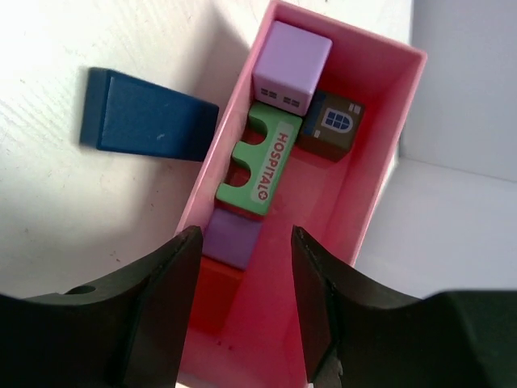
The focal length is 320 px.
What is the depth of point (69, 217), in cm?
12.7
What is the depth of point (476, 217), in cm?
55.4
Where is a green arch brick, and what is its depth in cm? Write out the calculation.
Pixel: (264, 159)
Opposite edges: (239, 207), (277, 109)
Size in the image = √((277 - 239)² + (207 - 109)²) = 105 px
Physical size ≈ 5.5 cm
Depth = focal length × physical size / size in the image = 320 × 5.5 / 105 = 16.8 cm
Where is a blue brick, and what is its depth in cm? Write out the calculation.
Pixel: (132, 116)
Opposite edges: (143, 154), (154, 85)
Size in the image = √((154 - 143)² + (154 - 85)²) = 70 px
Physical size ≈ 2.8 cm
Depth = focal length × physical size / size in the image = 320 × 2.8 / 70 = 12.8 cm
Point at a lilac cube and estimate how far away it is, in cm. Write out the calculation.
Pixel: (293, 56)
Opposite edges: (274, 105), (303, 30)
Size in the image = √((303 - 274)² + (105 - 30)²) = 80 px
Physical size ≈ 3.6 cm
Depth = focal length × physical size / size in the image = 320 × 3.6 / 80 = 14.4 cm
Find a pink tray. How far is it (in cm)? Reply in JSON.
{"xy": [325, 197], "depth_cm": 18.7}
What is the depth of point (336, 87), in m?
0.18
